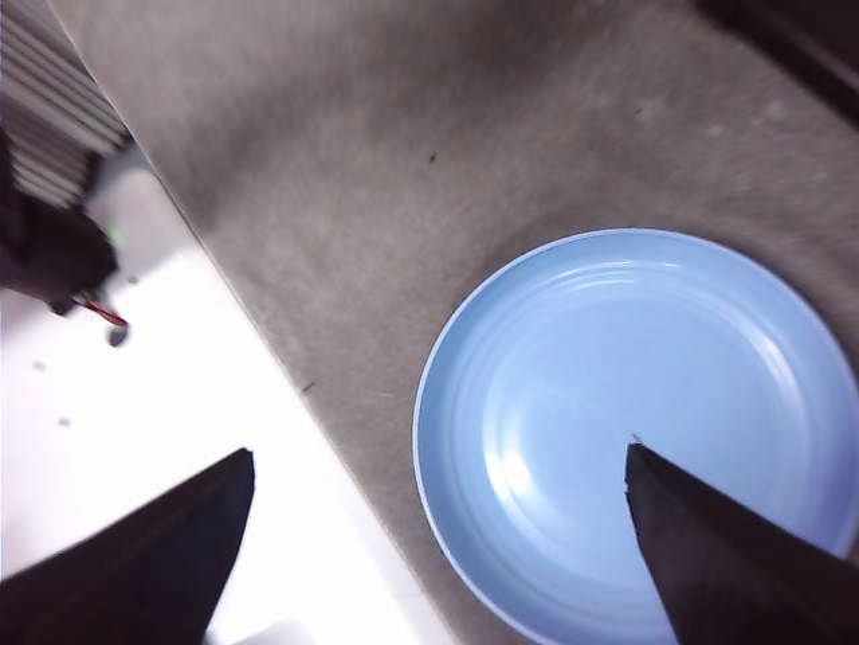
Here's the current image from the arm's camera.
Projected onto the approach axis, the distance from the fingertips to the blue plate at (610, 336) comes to 17.8 centimetres.
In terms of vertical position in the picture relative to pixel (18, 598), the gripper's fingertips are further up.
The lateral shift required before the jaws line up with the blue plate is 8.5 centimetres to the right.
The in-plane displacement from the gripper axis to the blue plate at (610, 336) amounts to 8.5 centimetres to the right and 4.6 centimetres down.
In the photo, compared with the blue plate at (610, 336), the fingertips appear lower.
